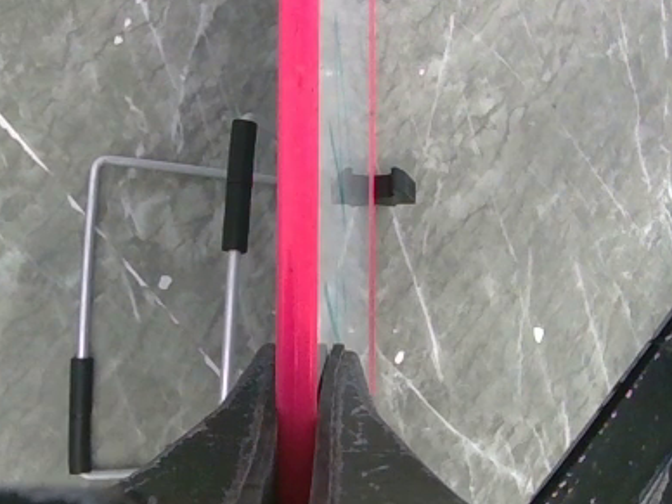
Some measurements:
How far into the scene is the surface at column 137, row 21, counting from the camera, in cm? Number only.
37.7
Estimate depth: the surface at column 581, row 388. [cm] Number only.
49.4
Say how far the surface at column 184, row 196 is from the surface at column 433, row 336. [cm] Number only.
16.8
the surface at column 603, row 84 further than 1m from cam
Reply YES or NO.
NO
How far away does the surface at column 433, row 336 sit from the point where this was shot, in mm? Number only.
443
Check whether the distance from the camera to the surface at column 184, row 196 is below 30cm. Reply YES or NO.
NO
